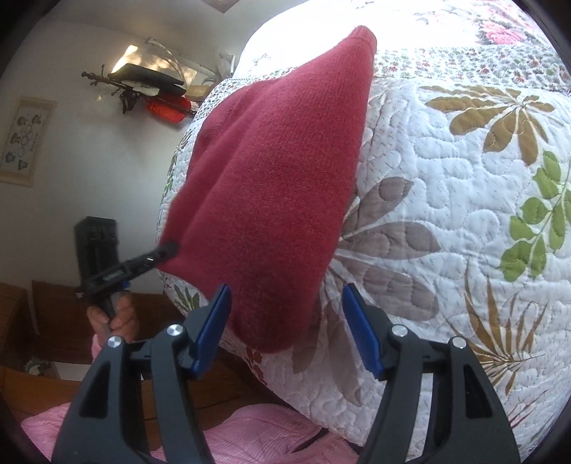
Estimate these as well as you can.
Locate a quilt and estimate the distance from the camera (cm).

(464,221), 10.4 cm

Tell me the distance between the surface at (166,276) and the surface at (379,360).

47.0 cm

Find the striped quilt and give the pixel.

I can't spot any striped quilt.

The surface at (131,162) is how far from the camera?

176.9 cm

